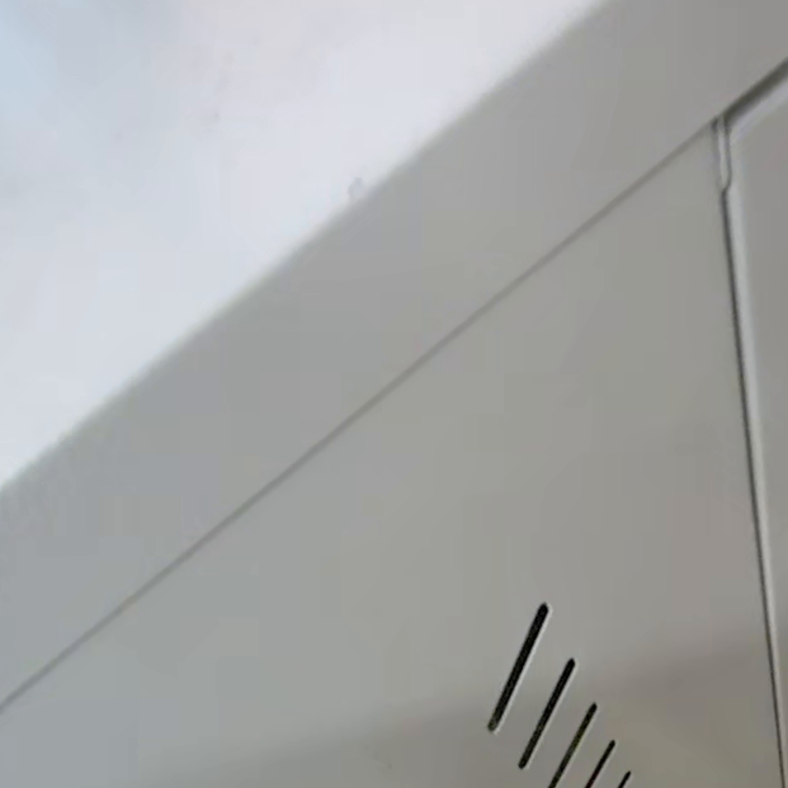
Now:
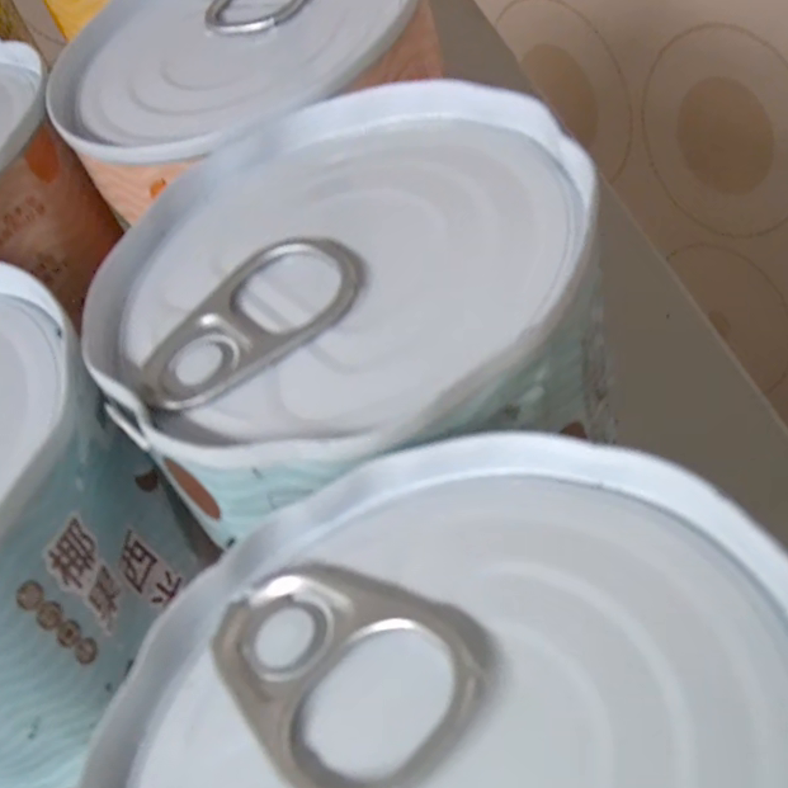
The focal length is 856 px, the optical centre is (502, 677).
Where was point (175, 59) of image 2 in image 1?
out of view
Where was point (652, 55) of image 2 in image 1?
out of view
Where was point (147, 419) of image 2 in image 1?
out of view
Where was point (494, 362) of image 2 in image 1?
out of view
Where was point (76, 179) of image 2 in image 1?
out of view
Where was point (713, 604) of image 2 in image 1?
out of view
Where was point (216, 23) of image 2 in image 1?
out of view
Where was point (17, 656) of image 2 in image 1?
out of view
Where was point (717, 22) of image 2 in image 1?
out of view
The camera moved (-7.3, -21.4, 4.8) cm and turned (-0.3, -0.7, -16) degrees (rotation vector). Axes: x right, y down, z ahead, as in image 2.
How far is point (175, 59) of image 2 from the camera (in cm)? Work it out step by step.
In image 1: out of view, so can't triangulate
Estimated depth ≈ 16.3 cm
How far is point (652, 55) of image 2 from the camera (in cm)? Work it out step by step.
In image 1: out of view, so can't triangulate
Estimated depth ≈ 44.8 cm
